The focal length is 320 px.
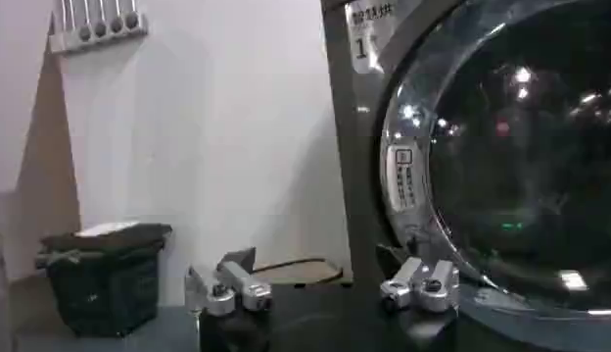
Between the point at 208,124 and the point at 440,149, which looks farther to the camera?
the point at 208,124

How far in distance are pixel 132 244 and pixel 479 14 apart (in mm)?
1468

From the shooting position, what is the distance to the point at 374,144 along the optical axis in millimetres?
532

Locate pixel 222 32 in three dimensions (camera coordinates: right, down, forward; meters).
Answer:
(-0.370, -0.638, 1.431)

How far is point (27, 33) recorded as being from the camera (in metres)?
1.172

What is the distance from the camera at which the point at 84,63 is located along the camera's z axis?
170.8cm

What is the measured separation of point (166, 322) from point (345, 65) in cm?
145.9

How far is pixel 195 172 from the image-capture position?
61.22 inches

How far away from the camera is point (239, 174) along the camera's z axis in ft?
4.852

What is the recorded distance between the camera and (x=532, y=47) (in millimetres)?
456

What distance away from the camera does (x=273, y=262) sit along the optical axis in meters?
1.470

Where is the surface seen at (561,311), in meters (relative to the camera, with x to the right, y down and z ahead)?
(0.350, 0.184, 0.443)

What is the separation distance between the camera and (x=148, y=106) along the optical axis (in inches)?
63.29

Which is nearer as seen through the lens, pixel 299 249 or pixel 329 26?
pixel 329 26

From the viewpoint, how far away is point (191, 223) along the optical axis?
5.222 ft

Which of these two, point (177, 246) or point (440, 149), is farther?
point (177, 246)

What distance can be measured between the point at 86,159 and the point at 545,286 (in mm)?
2068

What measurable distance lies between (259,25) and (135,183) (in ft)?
3.379

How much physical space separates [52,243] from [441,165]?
166.3cm

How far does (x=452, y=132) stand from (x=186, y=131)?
1326 millimetres

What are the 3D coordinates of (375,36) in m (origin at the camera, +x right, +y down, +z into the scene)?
(0.113, -0.224, 0.521)
